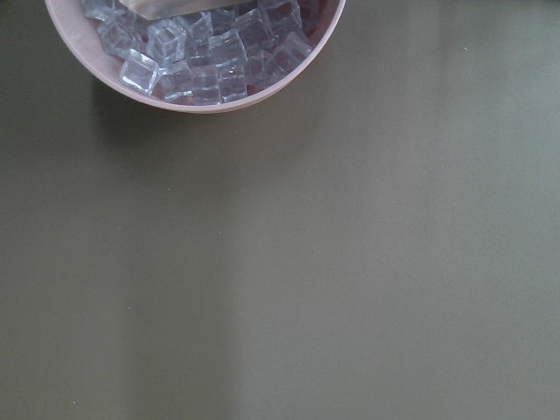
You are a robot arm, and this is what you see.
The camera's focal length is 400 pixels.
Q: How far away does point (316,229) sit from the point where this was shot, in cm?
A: 34.7 centimetres
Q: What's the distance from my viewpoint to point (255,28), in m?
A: 0.288 metres
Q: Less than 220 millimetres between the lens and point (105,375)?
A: no
